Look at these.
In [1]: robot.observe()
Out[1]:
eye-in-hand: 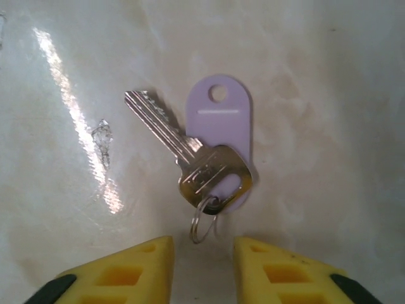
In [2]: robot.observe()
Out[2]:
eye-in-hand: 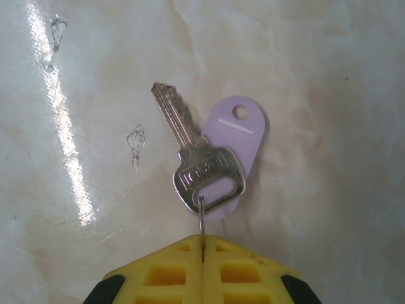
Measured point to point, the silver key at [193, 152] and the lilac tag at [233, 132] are 1.8 cm apart.
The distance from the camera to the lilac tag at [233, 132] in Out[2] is 10.0 cm.
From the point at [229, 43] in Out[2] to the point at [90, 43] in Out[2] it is 5.4 cm.
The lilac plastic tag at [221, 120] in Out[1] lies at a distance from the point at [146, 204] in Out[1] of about 4.2 cm.
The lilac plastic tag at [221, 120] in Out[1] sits 8.7 cm from the camera.
